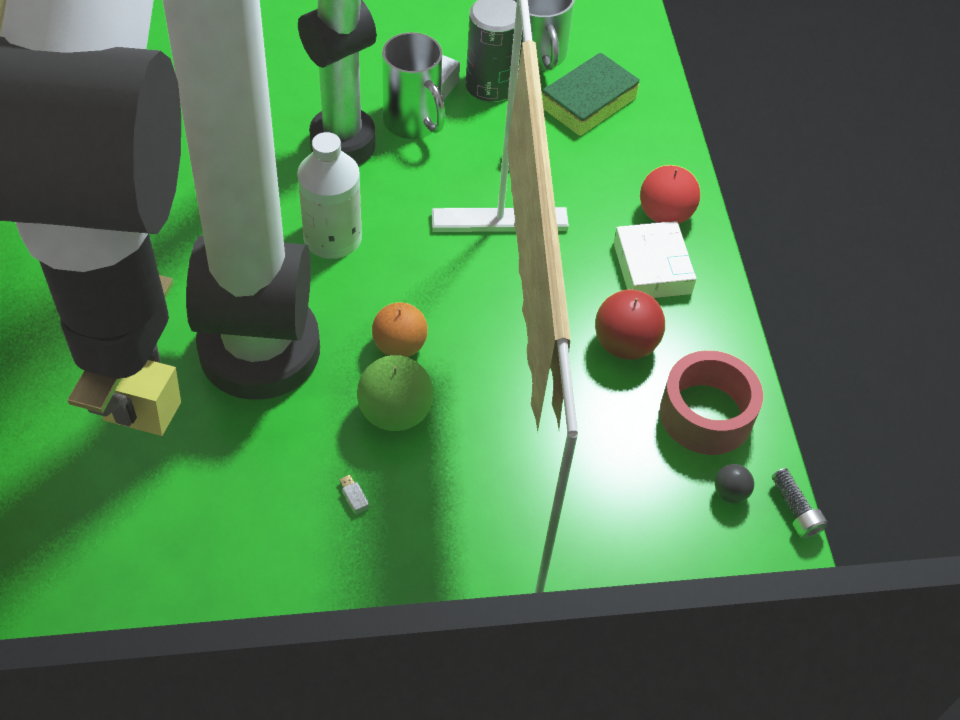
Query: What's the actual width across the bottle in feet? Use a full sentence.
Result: The estimated width of the bottle is 0.2 ft.
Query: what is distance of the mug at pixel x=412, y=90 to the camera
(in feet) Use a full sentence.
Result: The camera is separated from the mug at pixel x=412, y=90 by 4.9 ft.
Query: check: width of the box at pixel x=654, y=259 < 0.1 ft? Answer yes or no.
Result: no
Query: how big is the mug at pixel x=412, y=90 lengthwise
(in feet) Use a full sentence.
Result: In the real world, the longest dimension of the mug at pixel x=412, y=90 is about 0.4 ft.
